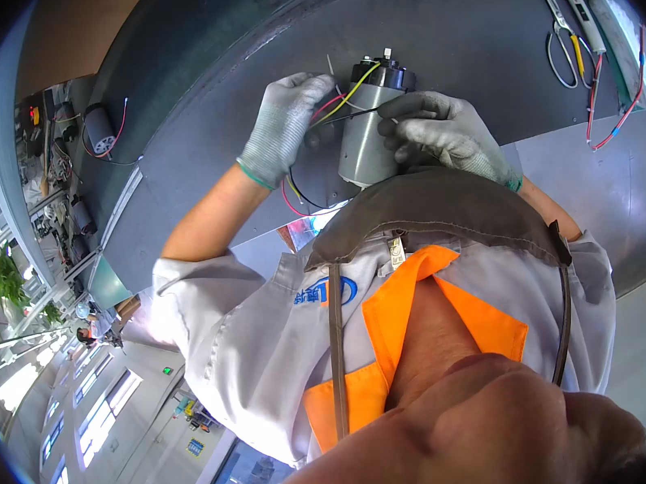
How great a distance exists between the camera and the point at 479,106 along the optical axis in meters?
0.26

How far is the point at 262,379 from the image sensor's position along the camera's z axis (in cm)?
15.5

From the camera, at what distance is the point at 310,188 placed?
0.41 meters

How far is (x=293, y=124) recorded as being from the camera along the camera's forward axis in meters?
0.22

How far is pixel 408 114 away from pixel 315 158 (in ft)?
0.62

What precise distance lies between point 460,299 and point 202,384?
0.691ft

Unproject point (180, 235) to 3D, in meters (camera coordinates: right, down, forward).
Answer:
(-0.162, -0.008, 0.253)

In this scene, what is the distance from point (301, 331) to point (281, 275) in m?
0.08

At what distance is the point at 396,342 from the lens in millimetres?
139

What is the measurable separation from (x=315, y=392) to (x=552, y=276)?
195 millimetres

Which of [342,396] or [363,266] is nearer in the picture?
[342,396]

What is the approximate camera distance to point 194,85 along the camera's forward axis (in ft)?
1.22

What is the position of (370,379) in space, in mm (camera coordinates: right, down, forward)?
(30, 86, 138)

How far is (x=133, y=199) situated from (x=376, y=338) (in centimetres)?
85.6

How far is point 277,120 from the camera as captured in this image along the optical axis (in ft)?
0.70

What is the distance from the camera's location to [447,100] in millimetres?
197

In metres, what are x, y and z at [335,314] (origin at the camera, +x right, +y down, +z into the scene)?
(0.009, 0.051, 0.170)

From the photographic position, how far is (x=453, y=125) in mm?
194

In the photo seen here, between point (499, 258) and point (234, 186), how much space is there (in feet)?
0.81
